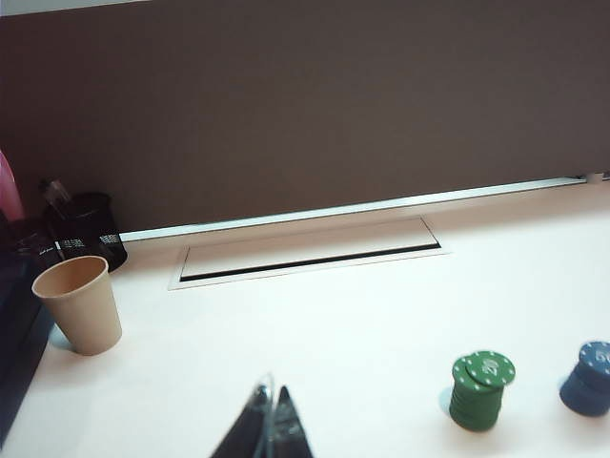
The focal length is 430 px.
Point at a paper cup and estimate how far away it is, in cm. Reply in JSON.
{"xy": [79, 303], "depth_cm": 45.2}
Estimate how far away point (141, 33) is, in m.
0.55
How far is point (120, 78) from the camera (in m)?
0.58
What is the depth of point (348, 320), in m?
0.50
